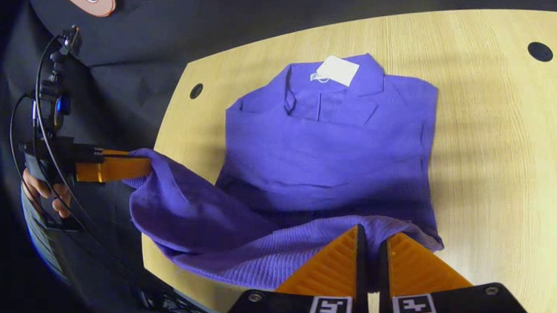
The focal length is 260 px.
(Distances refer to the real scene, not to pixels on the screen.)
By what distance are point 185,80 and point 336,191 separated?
672 millimetres

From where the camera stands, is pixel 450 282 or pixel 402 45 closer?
pixel 450 282

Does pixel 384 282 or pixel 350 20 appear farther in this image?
pixel 350 20

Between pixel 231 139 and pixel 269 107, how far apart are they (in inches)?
4.14

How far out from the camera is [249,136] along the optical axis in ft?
1.565

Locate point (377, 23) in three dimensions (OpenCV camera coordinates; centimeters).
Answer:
(20.0, -33.4, 44.8)

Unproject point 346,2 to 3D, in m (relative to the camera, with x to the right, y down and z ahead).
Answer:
(0.114, -0.348, 0.403)

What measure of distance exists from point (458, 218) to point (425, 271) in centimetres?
24.7

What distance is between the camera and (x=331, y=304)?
75mm

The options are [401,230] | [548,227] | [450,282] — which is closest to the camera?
[450,282]

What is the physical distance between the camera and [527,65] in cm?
24.5

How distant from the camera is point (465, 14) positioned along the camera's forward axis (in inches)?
13.21

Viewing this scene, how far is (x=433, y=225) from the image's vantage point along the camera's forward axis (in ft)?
0.900

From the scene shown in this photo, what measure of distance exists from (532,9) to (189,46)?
906 mm

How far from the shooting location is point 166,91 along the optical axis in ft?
3.058

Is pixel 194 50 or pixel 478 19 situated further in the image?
pixel 194 50

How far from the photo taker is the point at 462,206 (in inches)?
10.39

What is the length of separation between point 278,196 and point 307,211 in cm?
5.7

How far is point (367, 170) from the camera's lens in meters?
0.337

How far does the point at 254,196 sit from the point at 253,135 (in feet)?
0.424

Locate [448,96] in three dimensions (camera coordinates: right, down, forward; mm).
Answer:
(266, -105, 321)

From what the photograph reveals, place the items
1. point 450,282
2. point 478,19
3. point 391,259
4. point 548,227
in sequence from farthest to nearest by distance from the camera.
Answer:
point 478,19, point 548,227, point 391,259, point 450,282

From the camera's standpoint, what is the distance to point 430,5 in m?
0.351
